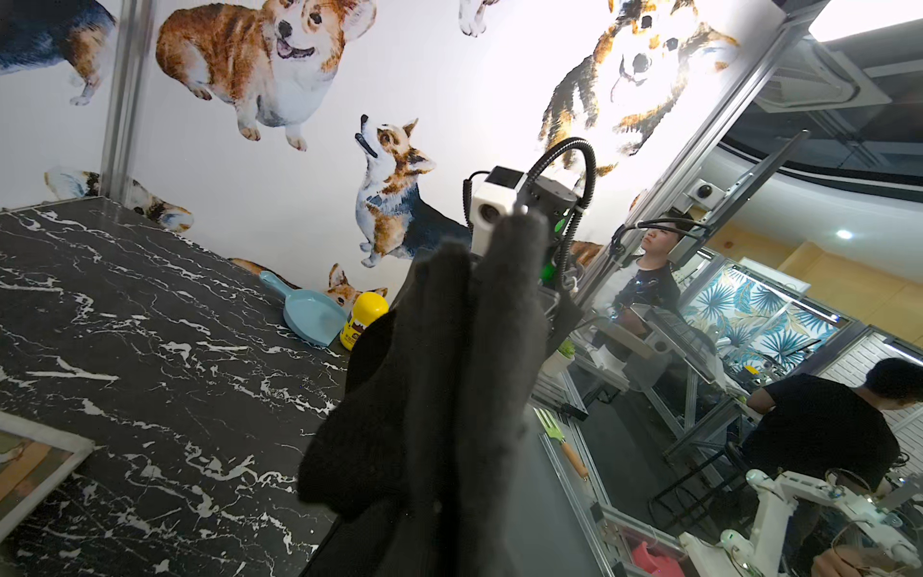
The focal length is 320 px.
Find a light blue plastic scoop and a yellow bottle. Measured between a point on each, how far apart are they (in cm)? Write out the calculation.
Light blue plastic scoop: pixel (315, 317), depth ≈ 72.3 cm
Yellow bottle: pixel (370, 307), depth ≈ 67.3 cm
Difference in the image plane ≈ 13.7 cm
Depth difference = 72.3 - 67.3 = 5.0 cm
Total distance = √(difference in the image plane² + depth difference²) = √(13.7² + 5.0²) = 14.6 cm
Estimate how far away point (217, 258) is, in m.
0.707
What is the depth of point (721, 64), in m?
0.600
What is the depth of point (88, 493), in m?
0.334
